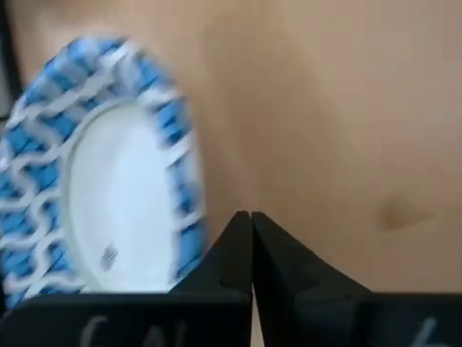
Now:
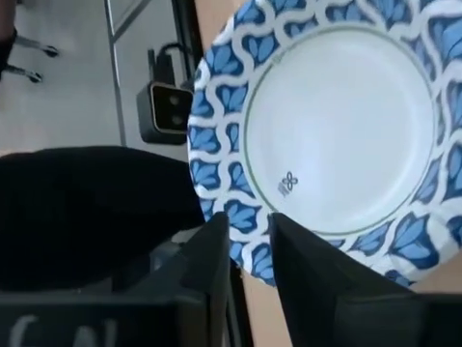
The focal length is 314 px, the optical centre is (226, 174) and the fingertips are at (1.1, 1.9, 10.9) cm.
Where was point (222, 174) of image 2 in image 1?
[39, 257]
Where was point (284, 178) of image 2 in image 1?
[105, 251]
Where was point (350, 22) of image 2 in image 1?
[130, 98]
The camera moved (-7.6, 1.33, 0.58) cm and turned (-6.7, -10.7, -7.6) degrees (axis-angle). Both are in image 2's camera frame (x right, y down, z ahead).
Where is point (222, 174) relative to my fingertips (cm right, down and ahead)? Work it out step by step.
In image 1: (39, 257)
Lens distortion: small
Corrected for the turn = (39, 257) rotated by (6.7, 10.7, 7.6) degrees = (108, 194)
Disparity in x = 108 - 222 = -114 px
Pixels from centre = 108 - 226 = -118 px
Depth = (focal length * move right - pixels from centre * move ahead) / disparity = (314 * (-7.6) - (-118) * 0.58) / (-114) = (-2386.4 - (-68.44)) / (-114) = -2317.96 / (-114) = 20.3 cm
Right of the camera = (x - centre x) * depth / focal length = (222 - 226) * 20.3 / 314 = -0.3 cm
Down from the camera = (y - centre y) * depth / focal length = (174 - 174) * 20.3 / 314 = 0.0 cm
Offset = (right, down, depth) - fingertips = (-0.3, 0.0, 20.3) - (1.1, 1.9, 10.9) = (-1.4, -1.9, 9.4) cm
Between the fingers? no
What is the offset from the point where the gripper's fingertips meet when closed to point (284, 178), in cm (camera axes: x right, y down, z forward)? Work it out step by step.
In image 1: (105, 251)
Lens distortion: small
Corrected for the turn = (105, 251) rotated by (6.7, 10.7, 7.6) degrees = (164, 198)
Disparity in x = 164 - 284 = -120 px
Pixels from centre = 164 - 226 = -62 px
Depth = (focal length * move right - pixels from centre * move ahead) / disparity = (314 * (-7.6) - (-62) * 0.58) / (-120) = (-2386.4 - (-35.96)) / (-120) = -2350.44 / (-120) = 19.6 cm
Right of the camera = (x - centre x) * depth / focal length = (284 - 226) * 19.6 / 314 = 3.6 cm
Down from the camera = (y - centre y) * depth / focal length = (178 - 174) * 19.6 / 314 = 0.2 cm
Offset = (right, down, depth) - fingertips = (3.6, 0.2, 19.6) - (1.1, 1.9, 10.9) = (2.5, -1.7, 8.7) cm
Between the fingers? no
